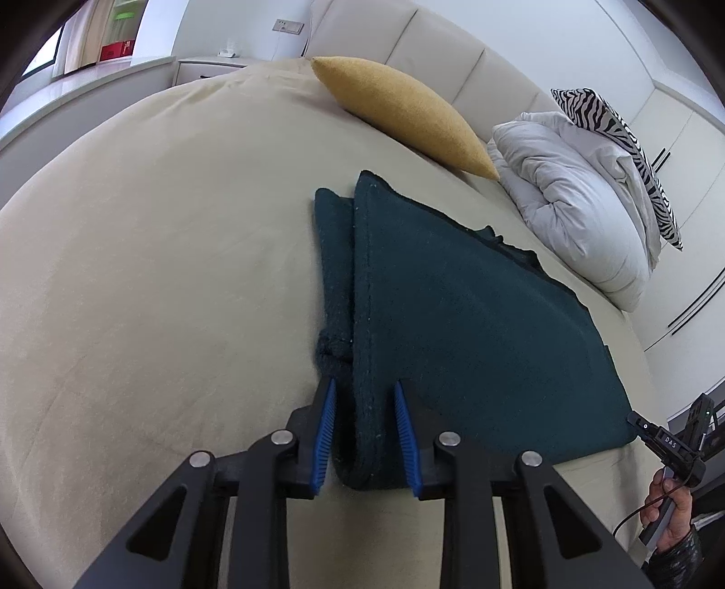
Operator: Work out how far the white folded duvet at (576, 204) is from the camera's viewpoint. Don't use digits.
Robot: Seventeen inches
Operator: farther from camera: the mustard cushion at (403, 113) or the dark teal knitted garment at (476, 326)?
Robot: The mustard cushion
Operator: Quick one: depth of the beige bed sheet at (158, 271)? Don't use digits.
Robot: Five inches
Operator: Farther one, the spot at (183, 135) or the spot at (410, 356)?
Robot: The spot at (183, 135)
Operator: Ranking the spot at (216, 431) and the spot at (306, 286) by distance from the camera, which comes out farther?
Robot: The spot at (306, 286)
Operator: In this photo, does the spot at (400, 376) lie less than 10 inches from the point the shot was taken from? True or false?
Robot: True
